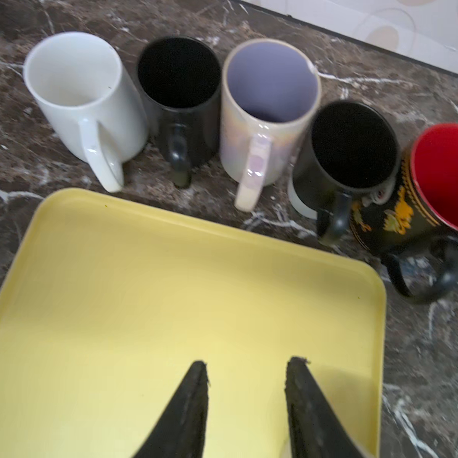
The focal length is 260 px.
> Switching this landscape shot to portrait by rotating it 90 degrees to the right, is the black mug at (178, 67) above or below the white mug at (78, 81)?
below
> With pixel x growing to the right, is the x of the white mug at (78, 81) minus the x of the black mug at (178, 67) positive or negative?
negative
